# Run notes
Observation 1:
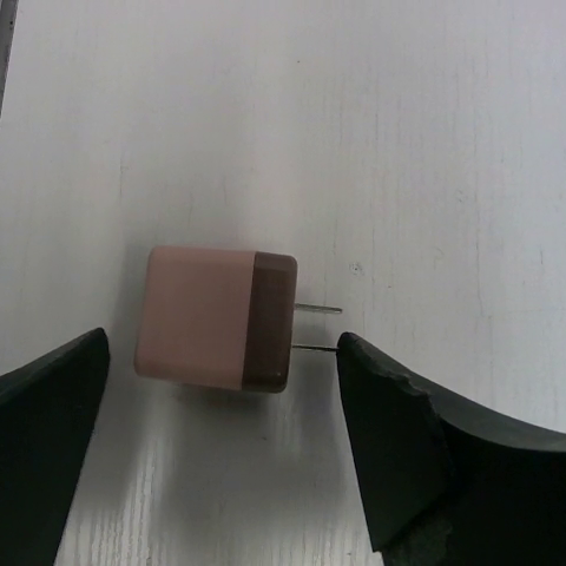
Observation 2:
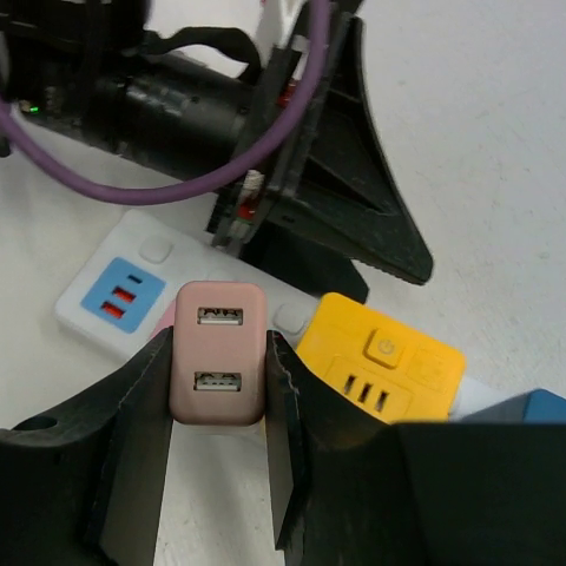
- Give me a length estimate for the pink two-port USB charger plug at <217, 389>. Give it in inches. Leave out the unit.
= 1.5
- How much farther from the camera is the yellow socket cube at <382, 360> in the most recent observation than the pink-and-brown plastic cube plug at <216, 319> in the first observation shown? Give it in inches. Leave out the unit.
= 2.6
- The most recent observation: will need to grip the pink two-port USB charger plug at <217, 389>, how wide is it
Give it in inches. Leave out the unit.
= 1.0
